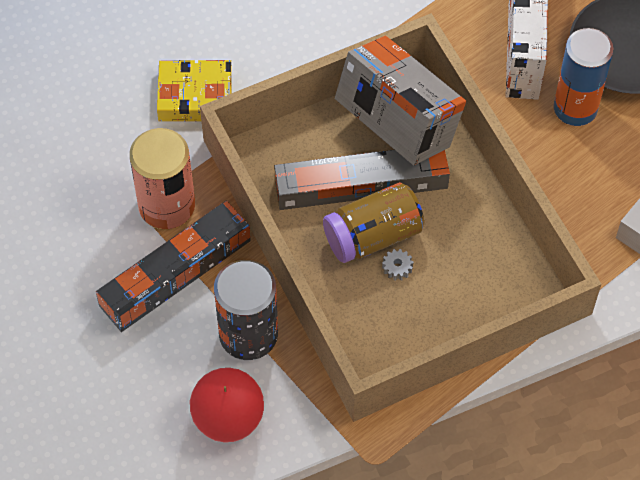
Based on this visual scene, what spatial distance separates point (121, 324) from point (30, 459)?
179 mm

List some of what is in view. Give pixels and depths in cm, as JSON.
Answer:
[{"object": "box", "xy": [190, 87], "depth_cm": 212.5}]

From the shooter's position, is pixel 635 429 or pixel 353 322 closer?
pixel 353 322

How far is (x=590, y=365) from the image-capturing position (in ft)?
9.427

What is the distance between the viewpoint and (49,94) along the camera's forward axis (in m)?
2.151

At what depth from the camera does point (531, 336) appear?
1.980 m

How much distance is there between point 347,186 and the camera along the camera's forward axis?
204.5 centimetres

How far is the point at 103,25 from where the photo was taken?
86.60 inches

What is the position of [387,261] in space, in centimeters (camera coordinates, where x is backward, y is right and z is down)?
(-202.6, 7.6, 2.4)

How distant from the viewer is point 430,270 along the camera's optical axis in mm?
2033

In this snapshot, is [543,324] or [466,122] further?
[466,122]

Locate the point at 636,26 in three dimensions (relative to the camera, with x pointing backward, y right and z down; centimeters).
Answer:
(-219.1, 38.8, -26.2)

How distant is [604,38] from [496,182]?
0.208 metres

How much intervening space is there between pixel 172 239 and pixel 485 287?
358mm

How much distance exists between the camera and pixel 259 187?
2.085 m

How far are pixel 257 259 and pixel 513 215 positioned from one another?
0.986 feet

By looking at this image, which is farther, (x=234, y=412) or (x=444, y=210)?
(x=444, y=210)

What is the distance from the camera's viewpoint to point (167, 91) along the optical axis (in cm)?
212.2
